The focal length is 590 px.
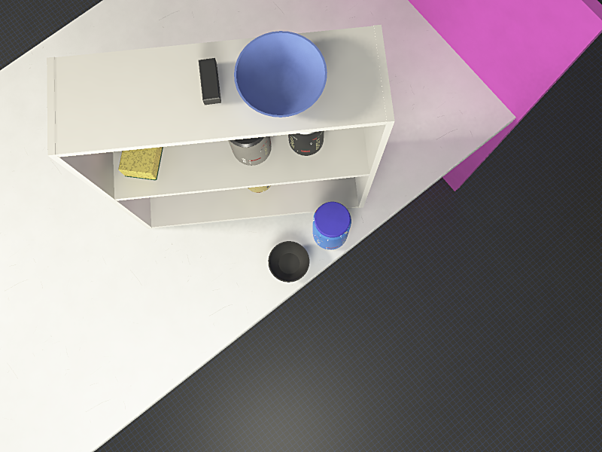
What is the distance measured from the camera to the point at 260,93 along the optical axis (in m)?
0.85

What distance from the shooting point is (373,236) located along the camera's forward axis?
1994 millimetres

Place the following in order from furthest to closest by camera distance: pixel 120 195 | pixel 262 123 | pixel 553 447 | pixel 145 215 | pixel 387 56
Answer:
1. pixel 553 447
2. pixel 387 56
3. pixel 145 215
4. pixel 120 195
5. pixel 262 123

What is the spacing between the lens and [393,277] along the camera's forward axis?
1.96m

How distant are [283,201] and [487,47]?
574 millimetres

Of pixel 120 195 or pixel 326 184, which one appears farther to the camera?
pixel 326 184

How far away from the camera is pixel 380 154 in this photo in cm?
98.8

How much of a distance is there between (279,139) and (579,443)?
4.759 feet

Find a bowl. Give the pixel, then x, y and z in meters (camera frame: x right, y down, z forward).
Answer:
(280, 74), at (-0.030, -0.222, 0.857)

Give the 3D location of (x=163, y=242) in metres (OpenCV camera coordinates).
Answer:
(-0.316, 0.037, 1.350)

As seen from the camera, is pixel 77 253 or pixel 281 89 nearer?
pixel 281 89

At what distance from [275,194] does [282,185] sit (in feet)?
0.09

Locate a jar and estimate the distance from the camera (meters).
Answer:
(331, 225), 1.196 meters

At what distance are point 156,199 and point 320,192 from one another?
0.38 metres

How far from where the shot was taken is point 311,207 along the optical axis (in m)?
1.35

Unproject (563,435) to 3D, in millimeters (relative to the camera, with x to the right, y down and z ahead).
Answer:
(832, 663, 1852)

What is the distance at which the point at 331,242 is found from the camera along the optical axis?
1237mm

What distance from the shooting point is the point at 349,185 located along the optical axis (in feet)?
4.46

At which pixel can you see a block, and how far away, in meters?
(209, 81), 0.842 meters

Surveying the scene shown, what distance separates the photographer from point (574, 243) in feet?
6.49
